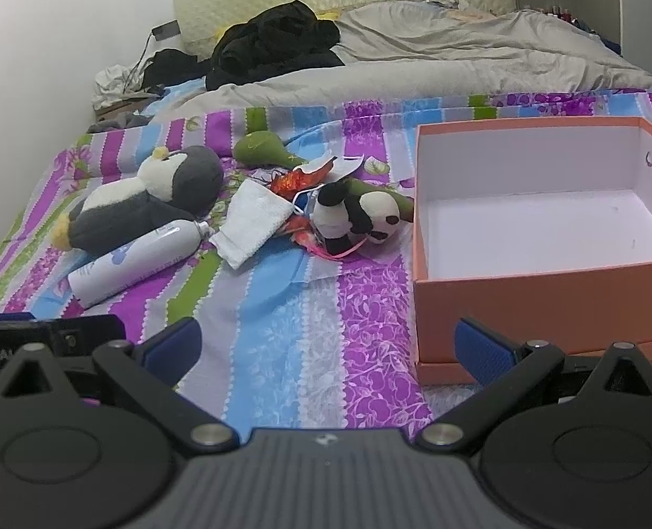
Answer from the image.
The estimated depth of the green soft toy at (267, 148) from the camera is 73.4 cm.
Seen from the camera, the folded white cloth at (251, 217) lies at a depth of 53.2 cm.
Of the orange box at (572, 292) and the surface at (63, 109), the one in front from the camera's view is the orange box at (572, 292).
Of the surface at (465, 5) and the white spray bottle at (136, 265), the more distant from the viewpoint is the surface at (465, 5).
The direct distance between the surface at (216, 210) and the green soft toy at (267, 148) works out to 17.4 cm.
Judging by eye, the surface at (245, 66) is 109.9 cm from the camera.
Between the surface at (216, 210) and the small panda plush at (354, 215), the more distant from the lens is the surface at (216, 210).
